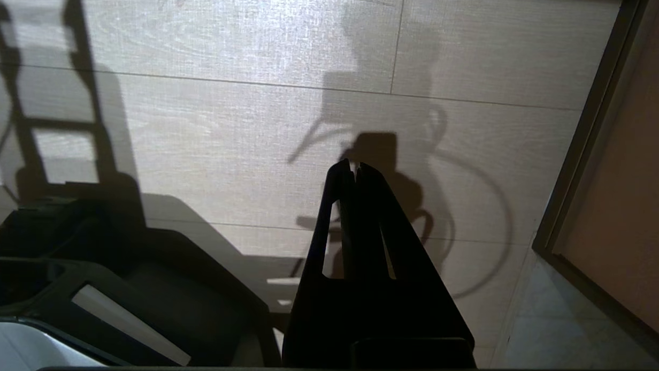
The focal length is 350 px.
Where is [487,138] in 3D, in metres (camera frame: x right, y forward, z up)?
(0.205, 0.451, 0.062)

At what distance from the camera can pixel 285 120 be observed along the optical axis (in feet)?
1.445

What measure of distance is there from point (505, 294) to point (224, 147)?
0.478 m

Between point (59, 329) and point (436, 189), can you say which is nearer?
point (59, 329)

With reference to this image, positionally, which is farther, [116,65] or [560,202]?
[560,202]

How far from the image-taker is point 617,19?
0.401 meters

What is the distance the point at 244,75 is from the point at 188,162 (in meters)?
0.139

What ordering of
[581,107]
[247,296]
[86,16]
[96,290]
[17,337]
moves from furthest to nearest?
[247,296]
[581,107]
[86,16]
[96,290]
[17,337]

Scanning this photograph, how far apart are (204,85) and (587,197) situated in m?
0.503

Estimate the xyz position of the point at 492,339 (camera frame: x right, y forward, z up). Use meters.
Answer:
(0.273, 0.577, -0.257)

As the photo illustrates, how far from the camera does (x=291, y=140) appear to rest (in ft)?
1.476

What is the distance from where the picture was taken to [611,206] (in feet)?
1.327

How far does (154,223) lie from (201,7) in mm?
294

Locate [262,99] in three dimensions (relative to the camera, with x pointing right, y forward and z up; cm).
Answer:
(-8.4, 43.1, 10.7)

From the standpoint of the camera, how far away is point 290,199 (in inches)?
18.88

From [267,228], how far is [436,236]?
245mm

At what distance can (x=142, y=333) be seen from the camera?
30.4 cm

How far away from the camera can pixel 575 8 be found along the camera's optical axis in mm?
398

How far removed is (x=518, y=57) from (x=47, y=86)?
57.6 cm

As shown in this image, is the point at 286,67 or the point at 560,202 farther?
the point at 560,202

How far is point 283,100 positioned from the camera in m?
0.431

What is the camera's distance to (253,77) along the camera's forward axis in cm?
42.1

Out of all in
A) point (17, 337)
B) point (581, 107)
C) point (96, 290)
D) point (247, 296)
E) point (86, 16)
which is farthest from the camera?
point (247, 296)
